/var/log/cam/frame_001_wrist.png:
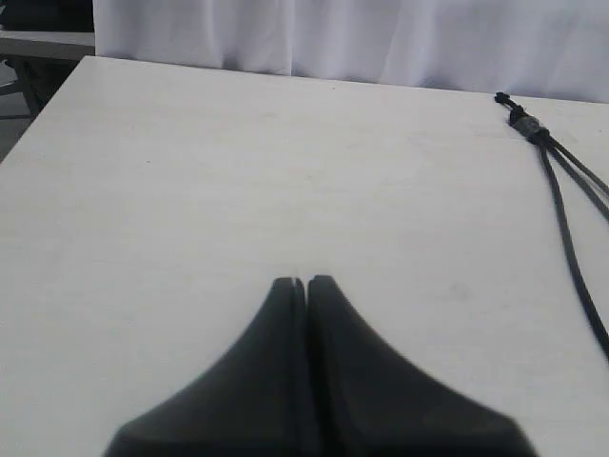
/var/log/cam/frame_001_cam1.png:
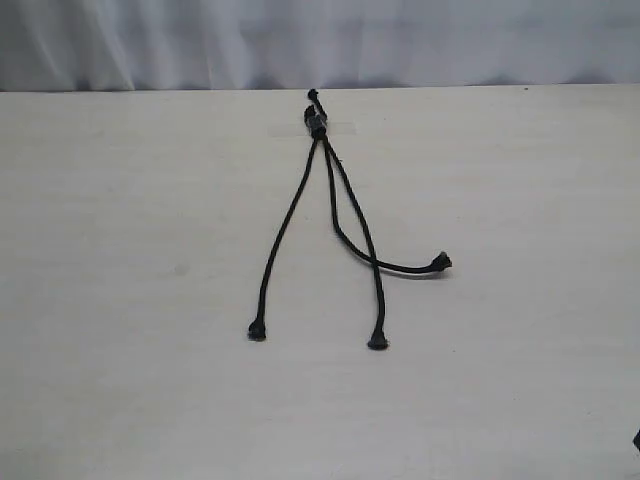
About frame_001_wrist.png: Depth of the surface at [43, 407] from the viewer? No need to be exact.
266 mm.
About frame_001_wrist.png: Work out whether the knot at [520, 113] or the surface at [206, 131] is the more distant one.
The knot at [520, 113].
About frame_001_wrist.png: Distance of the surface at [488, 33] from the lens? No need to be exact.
640 mm.
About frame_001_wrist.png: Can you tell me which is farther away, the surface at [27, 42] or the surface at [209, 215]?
The surface at [27, 42].
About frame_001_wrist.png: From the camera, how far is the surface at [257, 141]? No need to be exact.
518 mm.
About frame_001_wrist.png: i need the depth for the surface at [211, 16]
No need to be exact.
607 mm.
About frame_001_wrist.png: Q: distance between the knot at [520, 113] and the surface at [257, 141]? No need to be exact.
353 mm.
